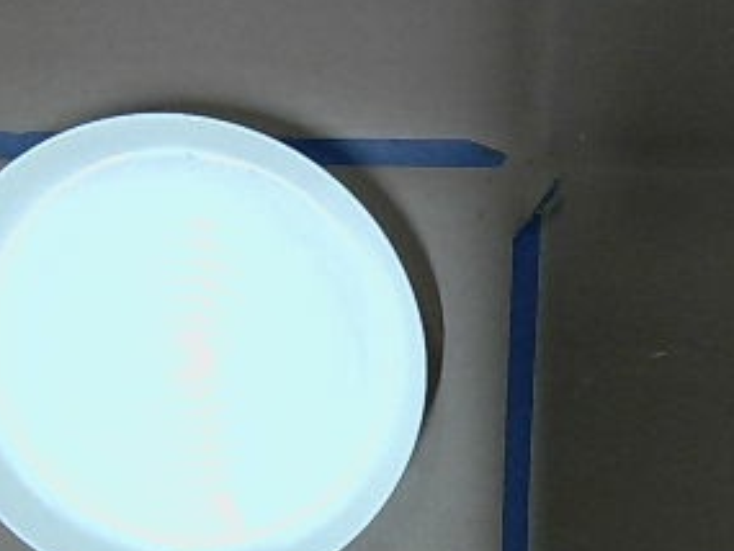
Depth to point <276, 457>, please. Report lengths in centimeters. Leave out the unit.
45.5

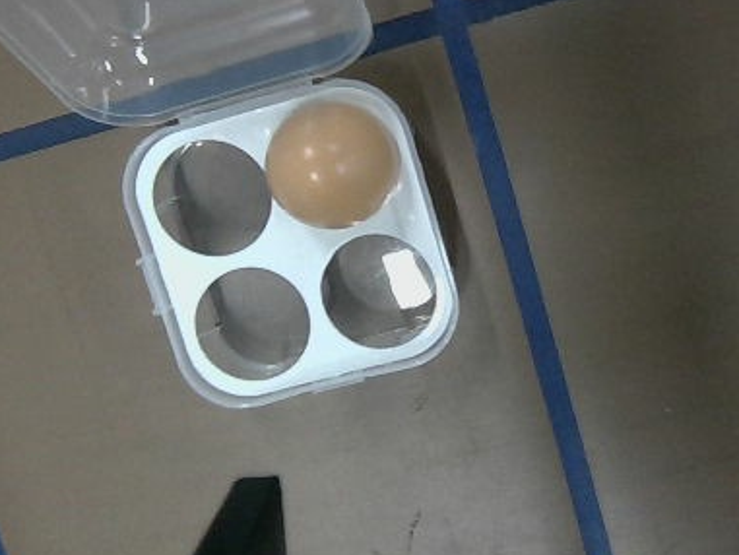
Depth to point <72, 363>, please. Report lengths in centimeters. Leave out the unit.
37.2

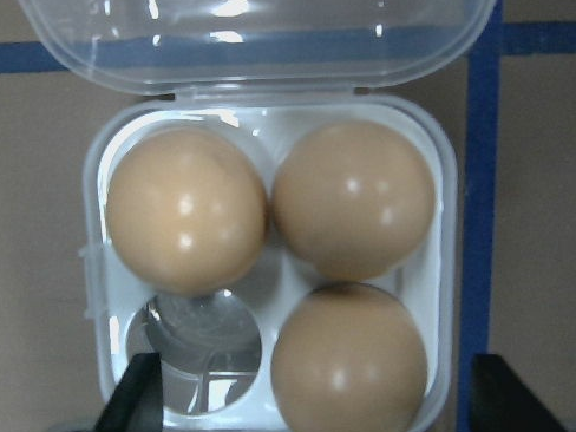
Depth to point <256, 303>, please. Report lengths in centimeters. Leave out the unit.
16.7

